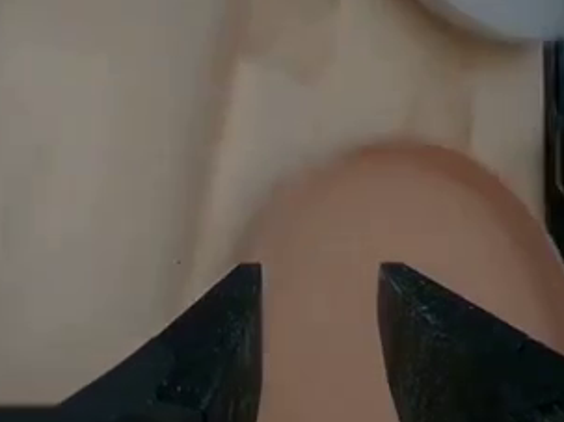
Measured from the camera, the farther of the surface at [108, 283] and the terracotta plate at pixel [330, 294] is the terracotta plate at pixel [330, 294].
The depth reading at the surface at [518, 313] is 313 mm.
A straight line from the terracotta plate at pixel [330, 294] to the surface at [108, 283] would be 95 mm long.
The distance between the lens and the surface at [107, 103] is 235 mm.
